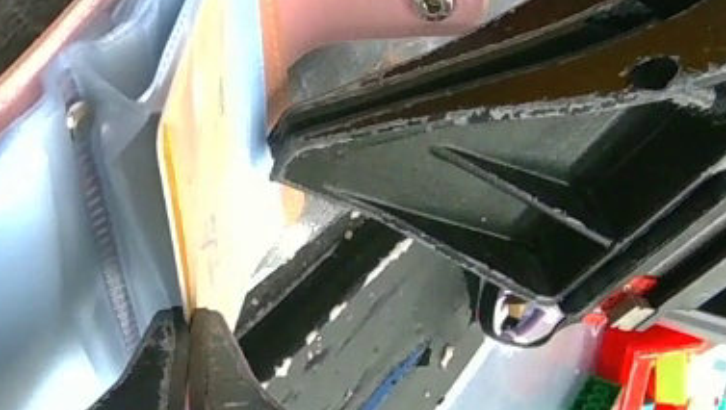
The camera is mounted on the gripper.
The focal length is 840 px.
Depth comparison between the spot at 147,253 and the spot at 493,210: which is farther? Answer: The spot at 493,210
Range to the spot at 43,255 in inches? Answer: About 5.2 inches
Where along the depth axis is the spot at 692,399, counting from the camera in inches? Answer: About 34.8 inches
How much more distant from the viewpoint is the spot at 673,154 than the spot at 91,164 in inches? Answer: About 2.5 inches
From where this photo was taken, how far away is the spot at 289,158 in inches? Answer: About 7.6 inches
Please compute the straight-line distance between the spot at 289,158 and the spot at 493,210. (Unit: inches) Answer: About 2.1 inches
